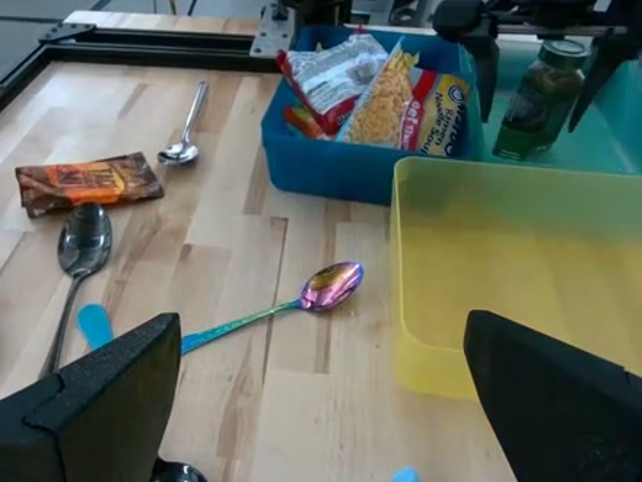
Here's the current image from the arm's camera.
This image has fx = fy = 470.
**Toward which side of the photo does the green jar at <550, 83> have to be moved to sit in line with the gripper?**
Left

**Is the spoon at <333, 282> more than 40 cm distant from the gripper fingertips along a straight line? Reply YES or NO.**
NO

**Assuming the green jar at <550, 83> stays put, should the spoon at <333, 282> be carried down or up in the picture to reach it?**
Up

